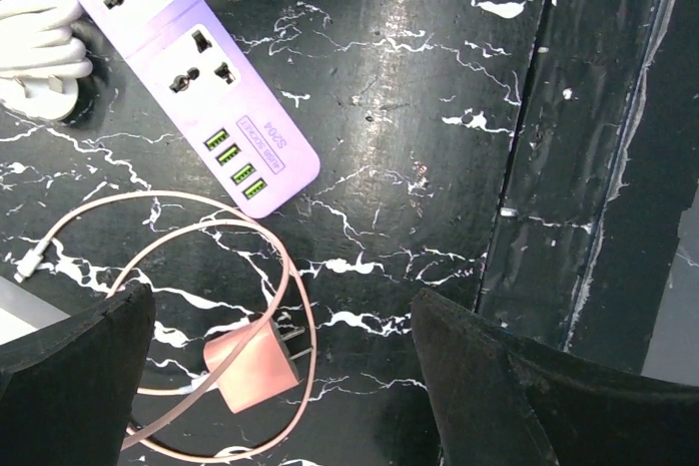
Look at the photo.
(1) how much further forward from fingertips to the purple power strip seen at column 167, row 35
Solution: about 0.130 m
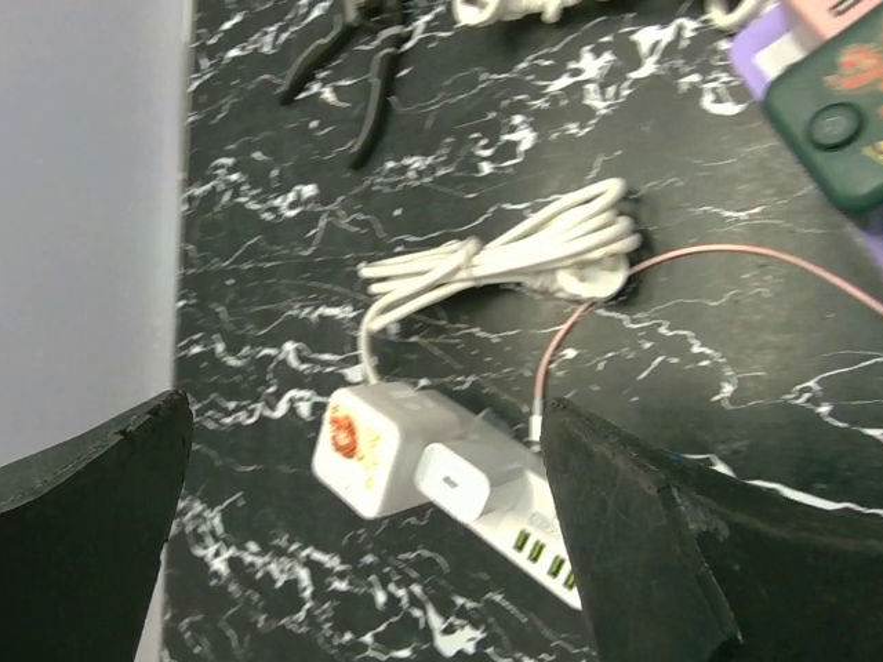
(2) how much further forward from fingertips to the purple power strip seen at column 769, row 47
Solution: about 0.177 m
